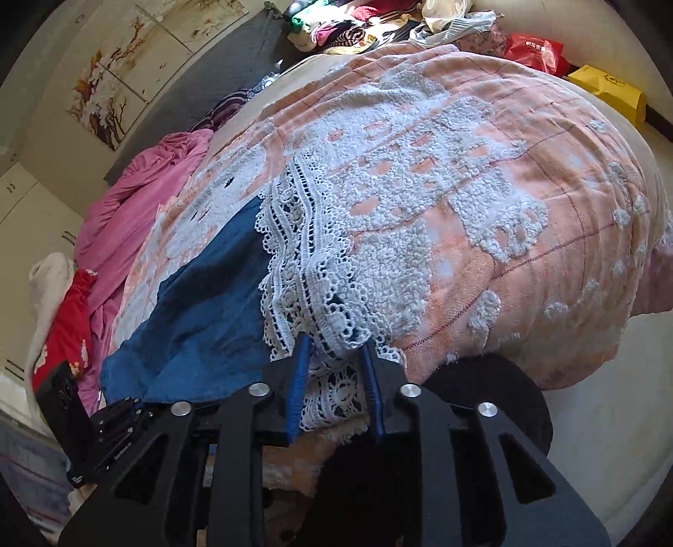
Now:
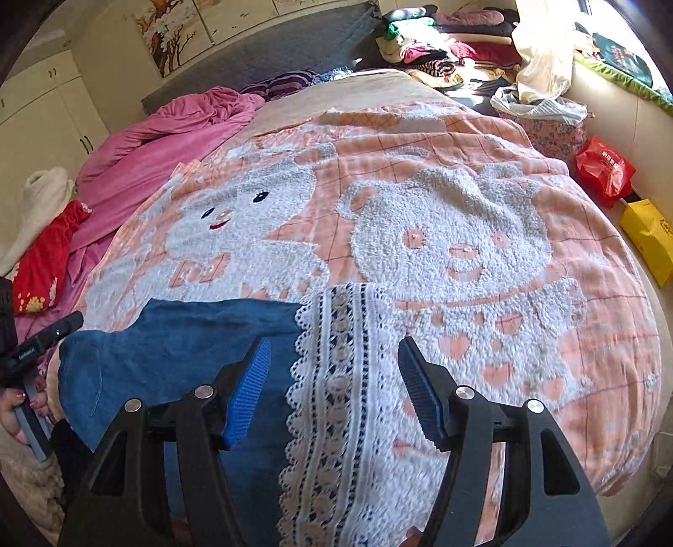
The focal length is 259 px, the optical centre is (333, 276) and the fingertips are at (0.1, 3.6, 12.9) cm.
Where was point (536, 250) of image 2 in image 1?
[437, 99]
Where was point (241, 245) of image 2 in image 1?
[223, 214]
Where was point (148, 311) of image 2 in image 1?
[161, 292]
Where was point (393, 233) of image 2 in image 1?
[321, 140]
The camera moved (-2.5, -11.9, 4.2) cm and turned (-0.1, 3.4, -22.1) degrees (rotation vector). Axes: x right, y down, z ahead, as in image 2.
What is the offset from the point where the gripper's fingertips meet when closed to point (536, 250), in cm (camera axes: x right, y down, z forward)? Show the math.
Match in image 1: (437, 99)
Lens distortion: too large to triangulate
Depth by eye ≈ 18.6 cm
Right of the camera ≈ 19.0 cm
Down from the camera ≈ -2.5 cm
From the fingertips = (right, down, depth) - fingertips = (19.0, -2.5, 18.6) - (0.1, 3.6, 12.9) = (18.9, -6.1, 5.7) cm
Would the fingertips close on that exact spot? no
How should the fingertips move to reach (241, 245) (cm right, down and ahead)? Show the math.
Match in image 1: (223, 214)
Lens distortion: too large to triangulate
Depth by eye ≈ 31.6 cm
Right of the camera ≈ -11.9 cm
Down from the camera ≈ -4.0 cm
From the fingertips = (right, down, depth) - fingertips = (-11.9, -4.0, 31.6) - (0.1, 3.6, 12.9) = (-12.0, -7.6, 18.7) cm
Would the fingertips close on that exact spot? no
